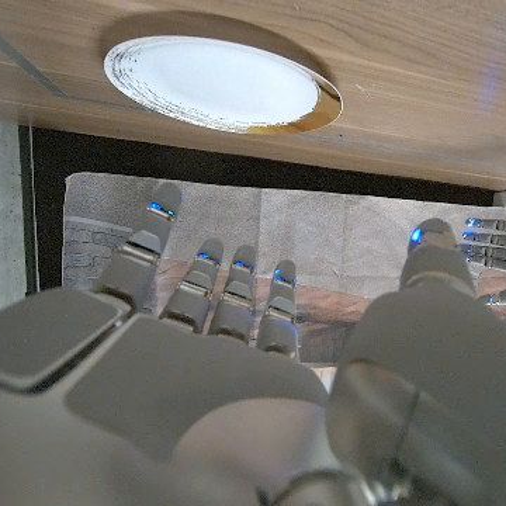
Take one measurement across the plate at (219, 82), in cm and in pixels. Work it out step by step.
Real size ≈ 24.7 cm
Edges: (102, 66), (342, 106)
Size in pixels = √((342 − 102)² + (106 − 66)²) = 243 px
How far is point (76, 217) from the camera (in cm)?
61.4
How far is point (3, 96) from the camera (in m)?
0.47
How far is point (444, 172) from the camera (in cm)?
74.8
